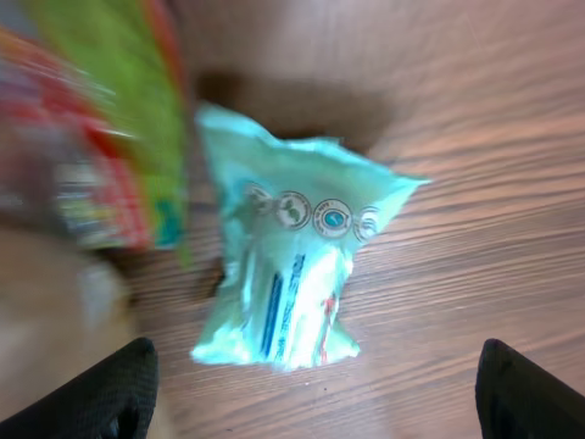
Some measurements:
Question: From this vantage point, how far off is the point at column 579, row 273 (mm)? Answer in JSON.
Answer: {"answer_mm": 226}

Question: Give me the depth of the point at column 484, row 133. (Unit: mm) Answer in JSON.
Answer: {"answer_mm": 169}

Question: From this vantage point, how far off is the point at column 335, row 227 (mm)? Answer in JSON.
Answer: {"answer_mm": 142}

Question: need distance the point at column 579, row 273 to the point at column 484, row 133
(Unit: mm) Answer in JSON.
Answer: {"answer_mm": 125}

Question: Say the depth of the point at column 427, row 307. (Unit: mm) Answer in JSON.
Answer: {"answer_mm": 231}

